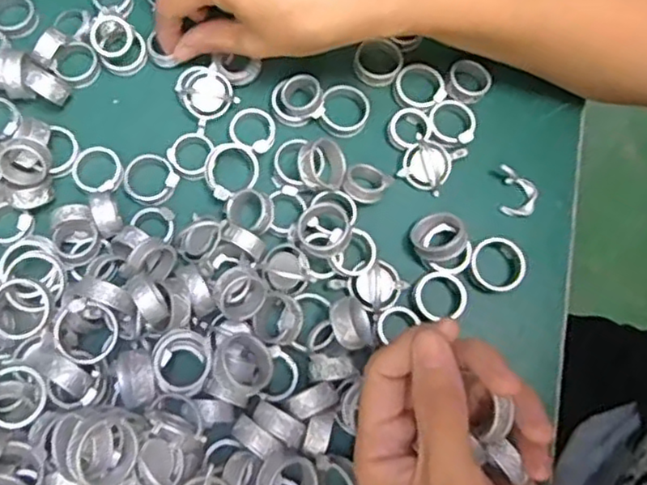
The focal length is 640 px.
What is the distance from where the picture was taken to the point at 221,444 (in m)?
0.30

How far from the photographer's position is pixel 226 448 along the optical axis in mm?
302

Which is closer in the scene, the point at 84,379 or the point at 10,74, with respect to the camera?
the point at 84,379

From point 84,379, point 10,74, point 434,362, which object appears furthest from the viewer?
point 10,74

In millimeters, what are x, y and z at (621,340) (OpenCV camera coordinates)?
(222, 71, 514)

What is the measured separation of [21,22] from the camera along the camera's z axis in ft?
1.11

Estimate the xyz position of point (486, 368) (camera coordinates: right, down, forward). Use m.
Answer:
(0.060, 0.046, 0.251)

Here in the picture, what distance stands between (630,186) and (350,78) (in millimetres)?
925

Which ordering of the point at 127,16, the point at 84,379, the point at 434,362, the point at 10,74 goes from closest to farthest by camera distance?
the point at 434,362 < the point at 84,379 < the point at 10,74 < the point at 127,16

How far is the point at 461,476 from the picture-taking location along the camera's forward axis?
233 mm

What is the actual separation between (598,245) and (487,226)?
33.79 inches

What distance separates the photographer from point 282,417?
29.0cm

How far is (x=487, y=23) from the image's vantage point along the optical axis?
0.30 m

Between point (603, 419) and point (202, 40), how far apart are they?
34.3cm

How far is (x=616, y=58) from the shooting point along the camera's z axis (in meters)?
0.33

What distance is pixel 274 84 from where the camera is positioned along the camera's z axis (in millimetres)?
344

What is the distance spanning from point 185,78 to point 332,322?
15.2 centimetres

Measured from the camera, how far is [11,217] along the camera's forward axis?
1.041 ft

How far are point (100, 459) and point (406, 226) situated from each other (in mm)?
184

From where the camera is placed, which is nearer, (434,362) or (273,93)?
(434,362)

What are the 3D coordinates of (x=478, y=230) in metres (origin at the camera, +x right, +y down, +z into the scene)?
(0.080, -0.008, 0.343)

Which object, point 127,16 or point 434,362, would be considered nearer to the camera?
point 434,362

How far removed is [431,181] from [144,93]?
0.17 metres
